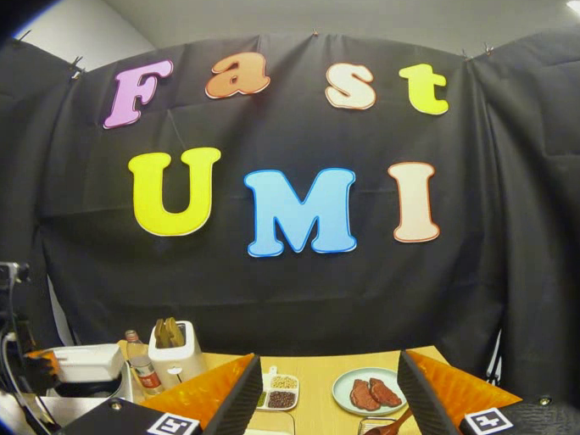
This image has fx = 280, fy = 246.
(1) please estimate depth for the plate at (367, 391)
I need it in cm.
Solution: That's 50.9 cm.
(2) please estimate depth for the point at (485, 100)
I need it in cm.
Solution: That's 83.3 cm.
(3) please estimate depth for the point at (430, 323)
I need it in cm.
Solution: That's 81.2 cm.
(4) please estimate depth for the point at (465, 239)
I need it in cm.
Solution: That's 83.2 cm.
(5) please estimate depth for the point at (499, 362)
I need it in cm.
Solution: That's 64.6 cm.
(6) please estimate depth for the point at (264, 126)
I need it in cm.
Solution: That's 83.9 cm.
